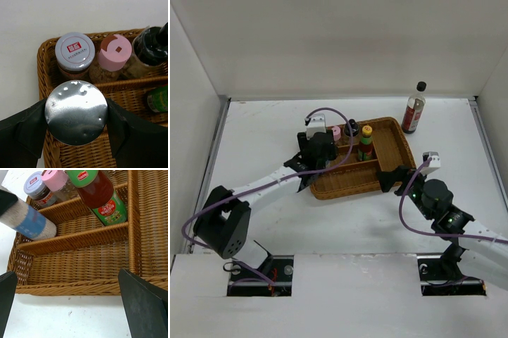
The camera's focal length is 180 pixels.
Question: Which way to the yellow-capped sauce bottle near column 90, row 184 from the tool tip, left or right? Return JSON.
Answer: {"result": "right"}

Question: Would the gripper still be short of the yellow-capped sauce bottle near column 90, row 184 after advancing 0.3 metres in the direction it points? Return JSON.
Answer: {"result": false}

